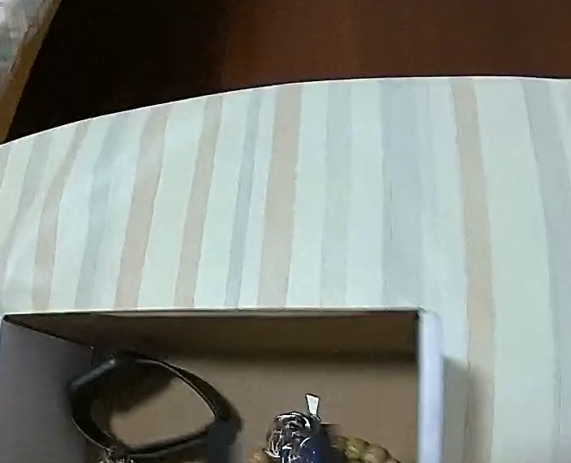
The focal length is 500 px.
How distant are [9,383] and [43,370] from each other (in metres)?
0.022

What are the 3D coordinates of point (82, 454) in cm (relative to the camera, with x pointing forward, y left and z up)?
(22.7, 10.6, -11.3)

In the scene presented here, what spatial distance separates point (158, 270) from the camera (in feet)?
0.861

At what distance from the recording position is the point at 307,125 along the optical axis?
0.272m

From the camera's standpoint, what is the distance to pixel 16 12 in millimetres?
490

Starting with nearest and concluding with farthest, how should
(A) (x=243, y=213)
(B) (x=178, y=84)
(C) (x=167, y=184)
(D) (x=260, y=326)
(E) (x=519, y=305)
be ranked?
1. (D) (x=260, y=326)
2. (E) (x=519, y=305)
3. (A) (x=243, y=213)
4. (C) (x=167, y=184)
5. (B) (x=178, y=84)

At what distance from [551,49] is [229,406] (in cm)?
86.0

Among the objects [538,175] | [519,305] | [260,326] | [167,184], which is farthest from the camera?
[167,184]

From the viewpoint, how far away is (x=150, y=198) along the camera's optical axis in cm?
28.2

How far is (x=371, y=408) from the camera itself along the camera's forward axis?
20.3cm

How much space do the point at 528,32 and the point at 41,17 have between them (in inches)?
31.28

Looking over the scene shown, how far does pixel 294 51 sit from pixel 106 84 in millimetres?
419

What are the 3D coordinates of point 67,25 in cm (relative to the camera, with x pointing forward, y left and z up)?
(117.8, 56.7, 57.4)

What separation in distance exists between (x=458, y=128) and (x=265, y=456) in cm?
18.7

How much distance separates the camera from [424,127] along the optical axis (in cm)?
25.2

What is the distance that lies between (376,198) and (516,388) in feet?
0.365

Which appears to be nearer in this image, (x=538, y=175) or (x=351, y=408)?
(x=351, y=408)

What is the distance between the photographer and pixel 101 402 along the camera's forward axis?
0.238 metres

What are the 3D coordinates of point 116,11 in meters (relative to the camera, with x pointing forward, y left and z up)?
(1.136, 0.413, 0.571)

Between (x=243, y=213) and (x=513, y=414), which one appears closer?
(x=513, y=414)

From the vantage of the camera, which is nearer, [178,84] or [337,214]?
[337,214]

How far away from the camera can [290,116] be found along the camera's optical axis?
0.910 feet

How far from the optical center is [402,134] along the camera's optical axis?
0.254 metres
